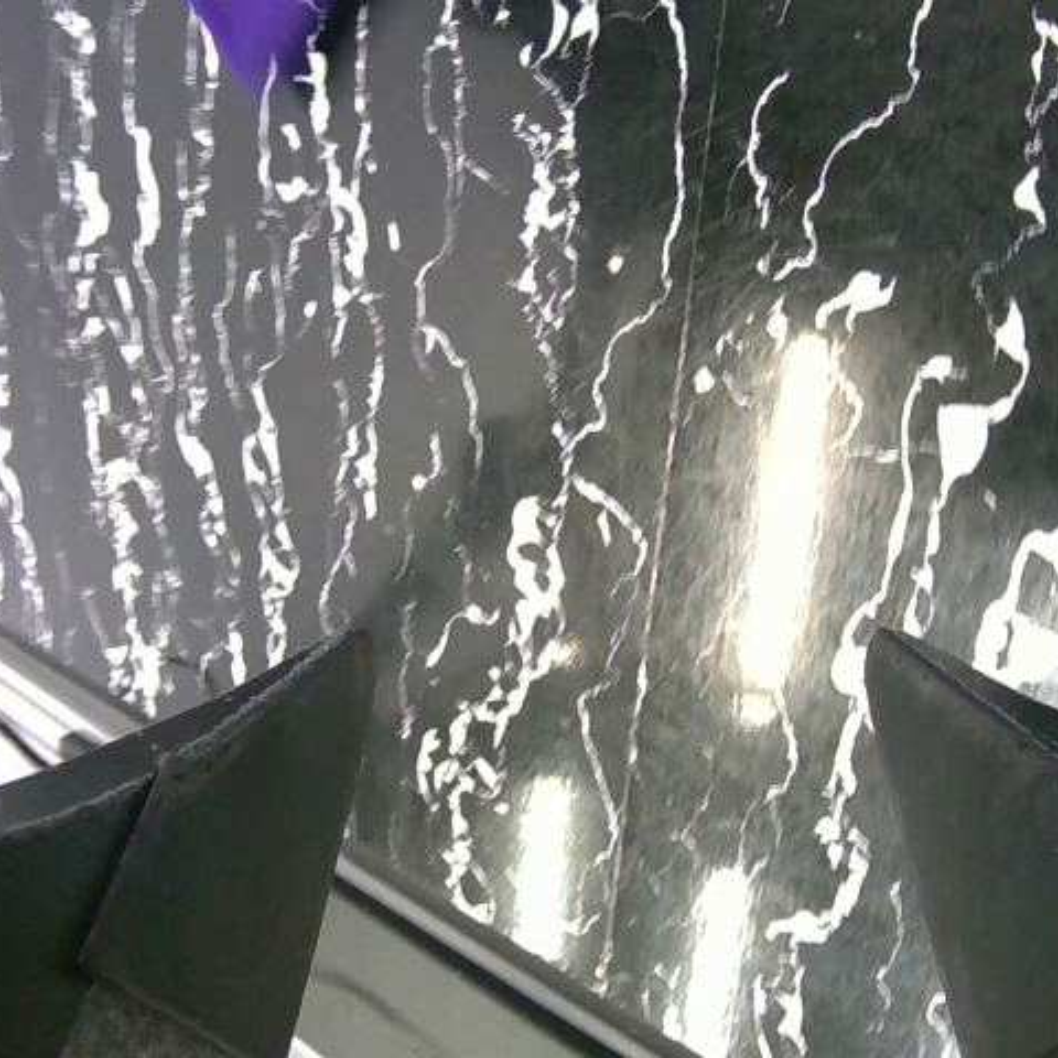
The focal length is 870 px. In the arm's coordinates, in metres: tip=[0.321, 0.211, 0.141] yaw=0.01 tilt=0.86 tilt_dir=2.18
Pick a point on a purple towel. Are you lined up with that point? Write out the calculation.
Purple towel: pixel (254, 31)
Spot straight below the gripper: (861, 532)
Offset right in the picture ≈ -0.251 m
Offset up in the picture ≈ 0.183 m
Picture right, in the arm's axes = (cos(yaw), sin(yaw)) = (cos(0.01), sin(0.01)) = (1.000, 0.010)
Picture up, in the arm's axes = (-sin(yaw), cos(yaw)) = (-0.010, 1.000)
Move = offset right × picture right + offset up × picture up = -0.251 × (1.000, 0.010) + 0.183 × (-0.010, 1.000) = (-0.253, 0.180) m
New position = tip + move = (0.321, 0.211) + (-0.253, 0.180) = (0.068, 0.391) m
Length of the move = √((-0.253)² + 0.180²) = 0.310 m
Lined up (within 0.02 m)? 0.310 ≥ 0.02, so no
